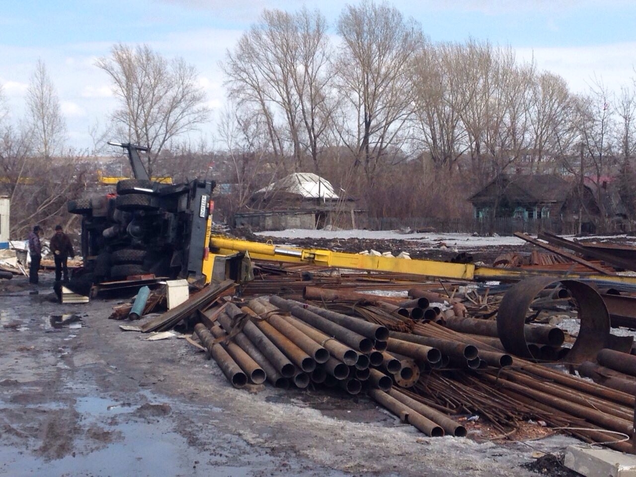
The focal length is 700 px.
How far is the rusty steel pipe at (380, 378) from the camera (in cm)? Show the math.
Edge pixels: (369, 373), (392, 386)
True size ≈ 27.3 cm
Size in the image = √((392 − 369)² + (386 − 373)²) = 26 px
Distance from the camera = focal length × true size / size in the image = 700 × 27.3 / 26 = 735.0 cm
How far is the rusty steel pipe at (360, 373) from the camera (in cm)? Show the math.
Edge pixels: (349, 374), (369, 374)
True size ≈ 21.1 cm
Size in the image = 369 − 349 = 20 px
Distance from the camera = focal length × true size / size in the image = 700 × 21.1 / 20 = 738.5 cm
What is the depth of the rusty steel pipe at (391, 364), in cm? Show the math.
Edge pixels: (381, 353), (401, 367)
True size ≈ 25.4 cm
Size in the image = √((401 − 381)² + (367 − 353)²) = 24 px
Distance from the camera = focal length × true size / size in the image = 700 × 25.4 / 24 = 740.8 cm
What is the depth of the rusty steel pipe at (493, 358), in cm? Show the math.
Edge pixels: (478, 355), (512, 362)
True size ≈ 35.9 cm
Size in the image = √((512 − 478)² + (362 − 355)²) = 35 px
Distance from the camera = focal length × true size / size in the image = 700 × 35.9 / 35 = 718.0 cm
